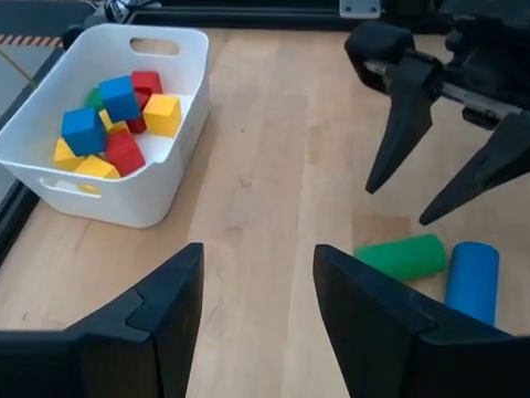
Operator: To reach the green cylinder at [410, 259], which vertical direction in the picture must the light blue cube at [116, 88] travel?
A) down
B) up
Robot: A
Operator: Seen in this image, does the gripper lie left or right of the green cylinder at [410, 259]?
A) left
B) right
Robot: A
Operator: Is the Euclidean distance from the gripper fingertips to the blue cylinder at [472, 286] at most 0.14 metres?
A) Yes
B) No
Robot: B
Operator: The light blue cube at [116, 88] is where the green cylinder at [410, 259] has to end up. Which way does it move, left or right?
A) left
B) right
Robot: A
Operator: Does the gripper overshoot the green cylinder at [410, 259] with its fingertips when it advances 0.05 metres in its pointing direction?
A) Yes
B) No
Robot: B
